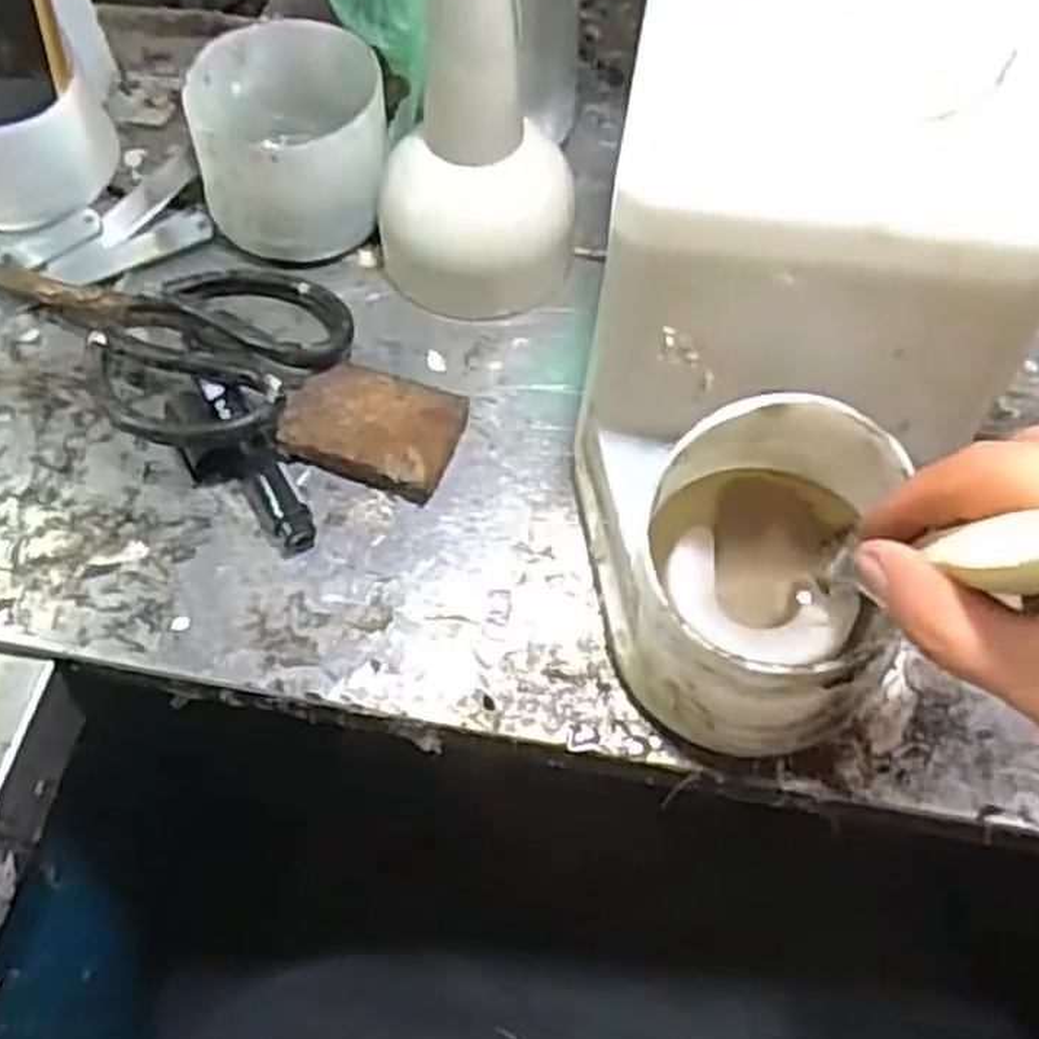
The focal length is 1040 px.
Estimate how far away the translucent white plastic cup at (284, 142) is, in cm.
48.7
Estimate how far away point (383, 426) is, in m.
0.426
